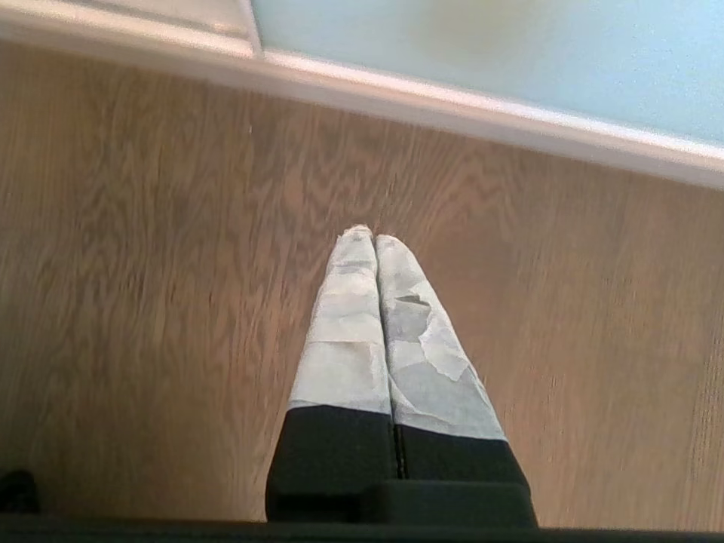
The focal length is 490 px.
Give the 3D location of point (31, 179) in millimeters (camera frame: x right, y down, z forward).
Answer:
(-383, -107, 533)

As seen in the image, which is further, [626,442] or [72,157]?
[626,442]

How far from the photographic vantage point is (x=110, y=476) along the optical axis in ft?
1.761

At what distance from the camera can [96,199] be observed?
54.0 centimetres

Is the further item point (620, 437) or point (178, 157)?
point (620, 437)

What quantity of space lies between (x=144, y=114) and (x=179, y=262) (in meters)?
0.177

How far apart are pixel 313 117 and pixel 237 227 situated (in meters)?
0.156

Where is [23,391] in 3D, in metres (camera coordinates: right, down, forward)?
(-0.391, 0.138, 0.529)

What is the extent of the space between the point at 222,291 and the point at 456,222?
0.926ft

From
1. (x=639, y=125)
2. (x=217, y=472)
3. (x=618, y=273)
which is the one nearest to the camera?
(x=639, y=125)

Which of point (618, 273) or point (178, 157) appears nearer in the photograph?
point (178, 157)

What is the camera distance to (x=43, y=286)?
53.2cm

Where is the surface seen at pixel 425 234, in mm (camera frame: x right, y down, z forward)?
(72, -42, 572)

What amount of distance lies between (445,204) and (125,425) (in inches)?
17.66

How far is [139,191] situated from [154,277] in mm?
100

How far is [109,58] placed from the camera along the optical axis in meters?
0.539

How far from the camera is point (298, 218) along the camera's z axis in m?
0.560

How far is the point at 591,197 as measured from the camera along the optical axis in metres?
0.589

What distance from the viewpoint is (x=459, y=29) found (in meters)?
0.398

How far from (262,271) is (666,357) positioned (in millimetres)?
485

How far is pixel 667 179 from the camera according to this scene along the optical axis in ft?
1.956

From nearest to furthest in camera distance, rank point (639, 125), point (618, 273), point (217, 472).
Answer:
point (639, 125) < point (217, 472) < point (618, 273)

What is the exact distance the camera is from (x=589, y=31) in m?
0.374
